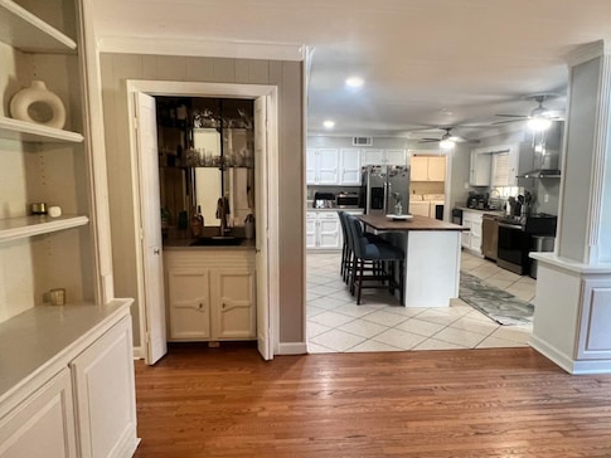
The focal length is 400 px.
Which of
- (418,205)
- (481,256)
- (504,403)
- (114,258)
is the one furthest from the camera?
(418,205)

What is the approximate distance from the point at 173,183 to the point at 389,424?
9.53 ft

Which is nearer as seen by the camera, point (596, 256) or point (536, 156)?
point (596, 256)

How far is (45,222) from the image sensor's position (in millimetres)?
1788

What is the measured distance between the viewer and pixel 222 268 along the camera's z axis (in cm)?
352

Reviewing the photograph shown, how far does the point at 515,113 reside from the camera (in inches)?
226

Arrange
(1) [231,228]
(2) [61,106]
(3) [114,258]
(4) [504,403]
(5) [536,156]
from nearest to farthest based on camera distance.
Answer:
(2) [61,106] < (4) [504,403] < (3) [114,258] < (1) [231,228] < (5) [536,156]

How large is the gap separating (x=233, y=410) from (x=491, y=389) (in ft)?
5.88

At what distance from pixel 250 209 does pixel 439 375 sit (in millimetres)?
2337

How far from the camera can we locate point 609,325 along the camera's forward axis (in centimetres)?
289

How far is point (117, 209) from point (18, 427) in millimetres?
2157

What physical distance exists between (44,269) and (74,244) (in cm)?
19

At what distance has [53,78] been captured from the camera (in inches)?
79.4

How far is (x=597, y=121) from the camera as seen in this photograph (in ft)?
9.17

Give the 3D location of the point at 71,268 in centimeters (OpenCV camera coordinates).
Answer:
(-115, 20, 208)

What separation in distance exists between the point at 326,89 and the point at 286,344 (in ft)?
8.95

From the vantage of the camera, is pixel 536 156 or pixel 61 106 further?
pixel 536 156

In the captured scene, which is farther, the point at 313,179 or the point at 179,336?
the point at 313,179

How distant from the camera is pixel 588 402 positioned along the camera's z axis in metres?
2.56

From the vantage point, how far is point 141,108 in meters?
3.06

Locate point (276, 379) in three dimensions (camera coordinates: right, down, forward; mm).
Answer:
(-207, 1116, 2977)

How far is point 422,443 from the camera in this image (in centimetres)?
218

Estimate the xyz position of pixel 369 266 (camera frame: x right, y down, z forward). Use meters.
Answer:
(1.06, 0.61, 6.44)
